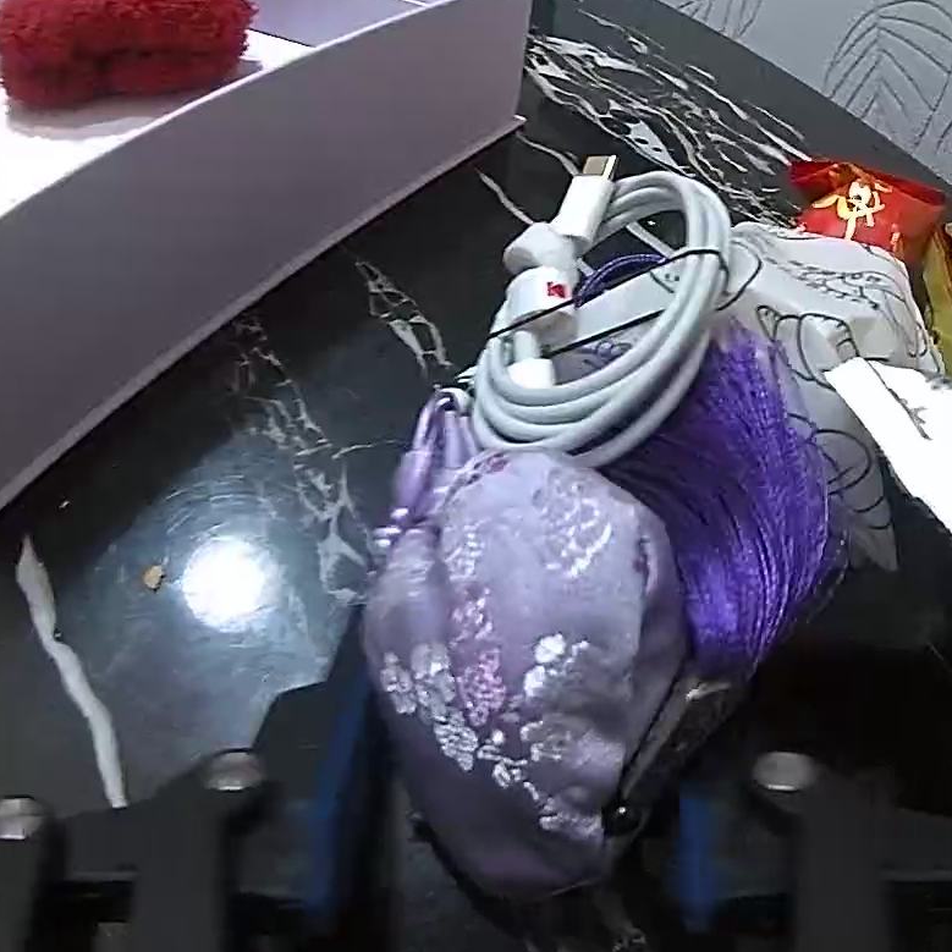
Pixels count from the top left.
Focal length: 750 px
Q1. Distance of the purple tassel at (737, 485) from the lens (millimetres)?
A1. 103 millimetres or so.

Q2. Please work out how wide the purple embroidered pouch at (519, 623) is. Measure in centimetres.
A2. 4.0 centimetres, roughly.

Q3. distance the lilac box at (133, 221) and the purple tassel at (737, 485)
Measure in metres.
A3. I'd say 0.122 metres.

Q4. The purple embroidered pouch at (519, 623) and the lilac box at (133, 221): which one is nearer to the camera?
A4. The purple embroidered pouch is nearer the lens.

